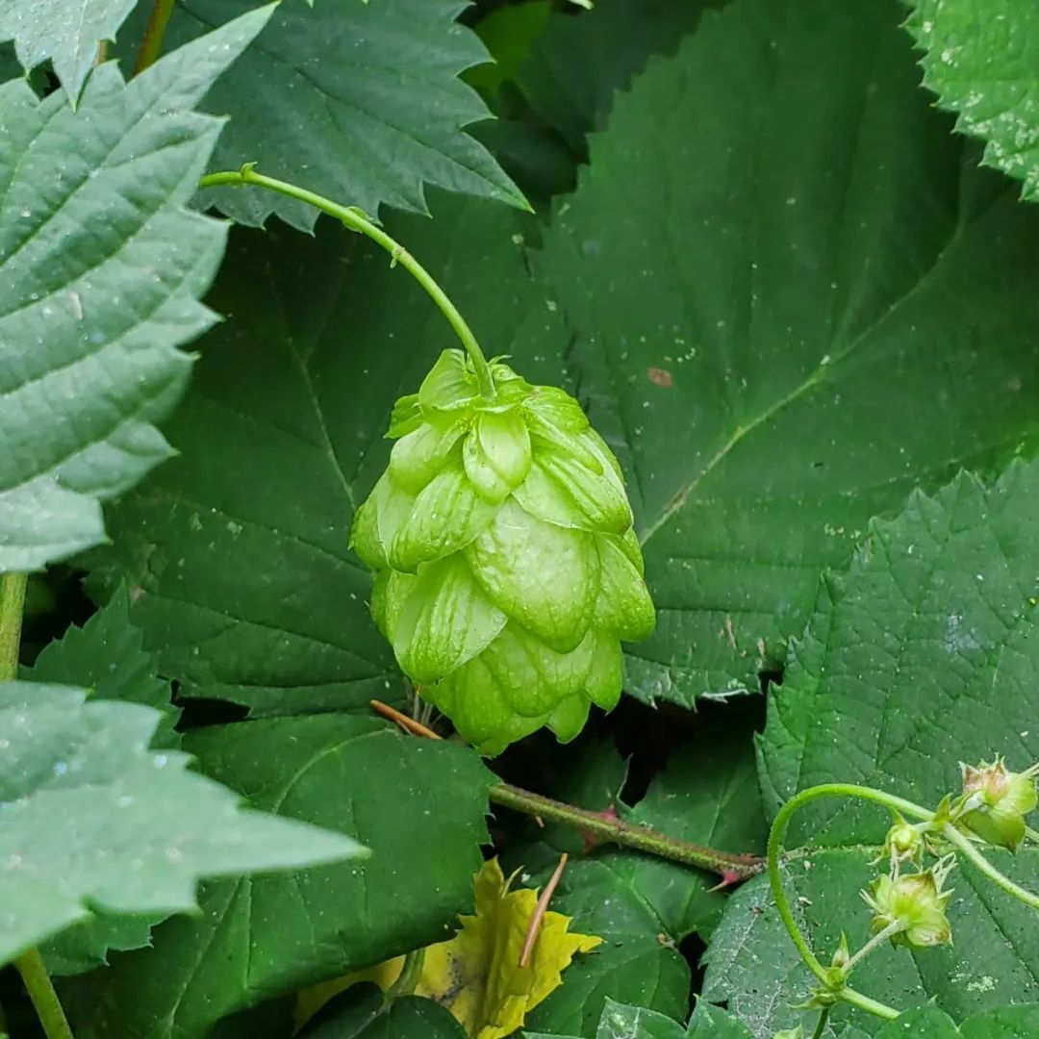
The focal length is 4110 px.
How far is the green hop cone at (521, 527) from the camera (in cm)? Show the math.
Opposite edges: (495, 359), (495, 756)
True size: about 3.6 cm
Size in pixels = 756 - 359 = 397 px
Distance = focal length * true size / size in pixels = 4110 * 3.6 / 397 = 37.3 cm
